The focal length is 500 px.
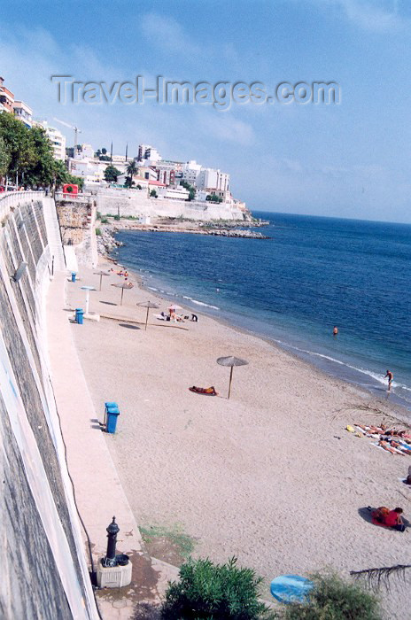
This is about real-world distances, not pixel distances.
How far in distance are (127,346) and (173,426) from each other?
26.8 feet

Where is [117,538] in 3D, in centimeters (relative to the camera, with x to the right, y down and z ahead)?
(-158, 412, 906)

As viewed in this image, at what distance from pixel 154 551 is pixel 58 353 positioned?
1000 cm

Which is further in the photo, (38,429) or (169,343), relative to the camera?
(169,343)

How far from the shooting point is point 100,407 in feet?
50.2

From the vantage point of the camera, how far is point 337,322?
3756 cm

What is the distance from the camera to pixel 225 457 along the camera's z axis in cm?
1382

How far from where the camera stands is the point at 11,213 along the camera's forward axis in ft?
58.2

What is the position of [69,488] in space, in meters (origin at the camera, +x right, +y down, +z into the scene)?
(-2.67, 3.51, 9.91)

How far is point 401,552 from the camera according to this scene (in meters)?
10.9

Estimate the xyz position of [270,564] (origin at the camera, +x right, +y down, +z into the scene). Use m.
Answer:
(1.27, 4.98, 9.85)

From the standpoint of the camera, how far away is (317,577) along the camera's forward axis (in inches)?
281

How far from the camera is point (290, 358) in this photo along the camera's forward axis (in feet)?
87.4

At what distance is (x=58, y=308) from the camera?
24938 mm

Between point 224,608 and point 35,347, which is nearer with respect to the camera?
point 224,608

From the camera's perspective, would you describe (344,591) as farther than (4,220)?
No

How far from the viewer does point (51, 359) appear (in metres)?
17.2

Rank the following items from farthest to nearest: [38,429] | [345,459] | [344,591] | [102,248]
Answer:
[102,248] > [345,459] > [38,429] > [344,591]

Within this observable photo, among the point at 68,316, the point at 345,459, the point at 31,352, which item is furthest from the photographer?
the point at 68,316

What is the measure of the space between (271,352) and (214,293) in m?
18.3

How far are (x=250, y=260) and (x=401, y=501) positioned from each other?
204 ft

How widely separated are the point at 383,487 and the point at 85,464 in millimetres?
8044

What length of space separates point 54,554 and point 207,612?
99.3 inches
